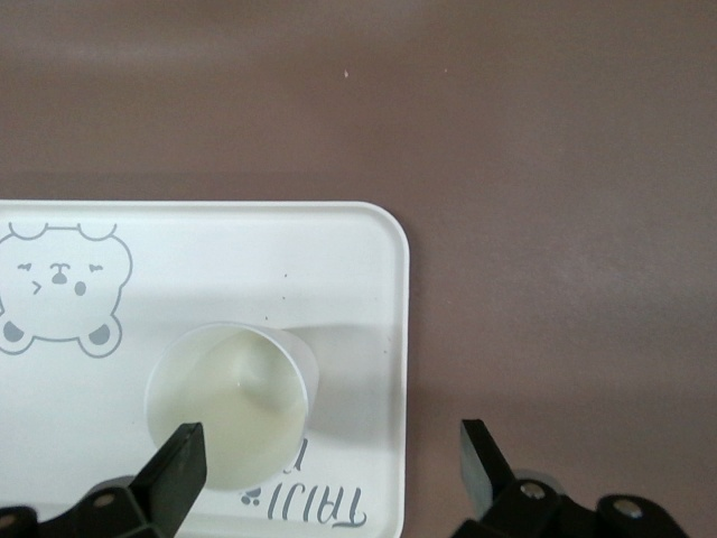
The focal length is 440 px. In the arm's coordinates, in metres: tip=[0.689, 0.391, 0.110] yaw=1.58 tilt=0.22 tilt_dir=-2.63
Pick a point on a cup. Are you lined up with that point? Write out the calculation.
Cup: at (242, 380)
Going straight down, the gripper lands at: (360, 378)
Offset right in the image: about -0.076 m
Offset up in the image: about -0.001 m
Image right, in the arm's axes = (cos(yaw), sin(yaw)) = (cos(1.58), sin(1.58)) = (-0.009, 1.000)
Image up, in the arm's axes = (-sin(yaw), cos(yaw)) = (-1.000, -0.009)
Move = offset right * image right + offset up * image up = -0.076 * (-0.009, 1.000) + (-0.001) * (-1.000, -0.009) = (0.002, -0.076) m
Goal = tip + move = (0.689, 0.391) + (0.002, -0.076) = (0.691, 0.315) m
Length of the move = sqrt(0.002^2 + (-0.076)^2) = 0.076 m
Lined up (within 0.02 m)? 0.076 >= 0.02, so no
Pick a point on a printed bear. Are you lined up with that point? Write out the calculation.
Printed bear: at (63, 277)
Going straight down, the gripper lands at: (360, 378)
Offset right in the image: about -0.201 m
Offset up in the image: about 0.068 m
Image right, in the arm's axes = (cos(yaw), sin(yaw)) = (cos(1.58), sin(1.58)) = (-0.009, 1.000)
Image up, in the arm's axes = (-sin(yaw), cos(yaw)) = (-1.000, -0.009)
Move = offset right * image right + offset up * image up = -0.201 * (-0.009, 1.000) + 0.068 * (-1.000, -0.009) = (-0.066, -0.202) m
Goal = tip + move = (0.689, 0.391) + (-0.066, -0.202) = (0.623, 0.189) m
Length of the move = sqrt((-0.066)^2 + (-0.202)^2) = 0.213 m
Lined up (within 0.02 m)? 0.213 >= 0.02, so no
